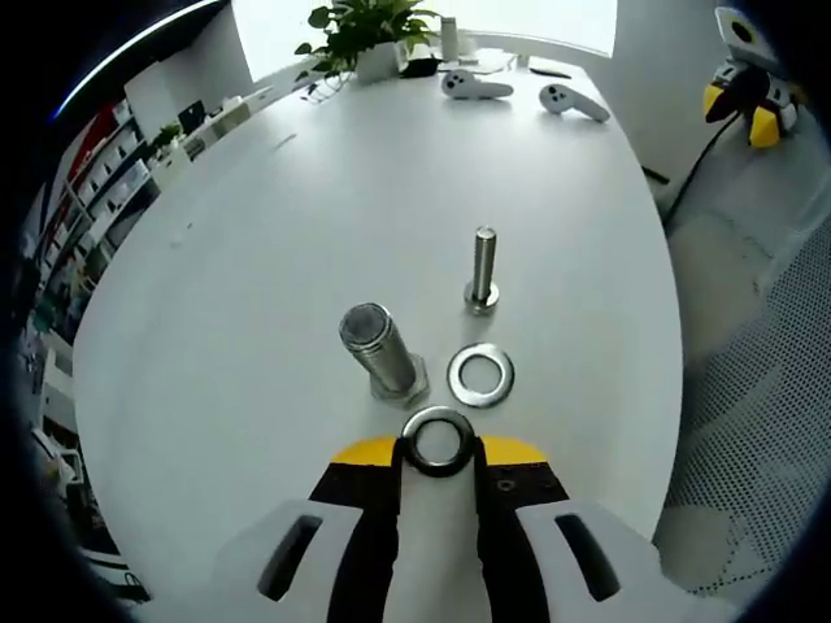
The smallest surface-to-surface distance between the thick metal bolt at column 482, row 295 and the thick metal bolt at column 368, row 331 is 4.1 centimetres.
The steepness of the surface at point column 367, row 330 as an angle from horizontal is 5 degrees.
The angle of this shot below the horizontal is 58 degrees.
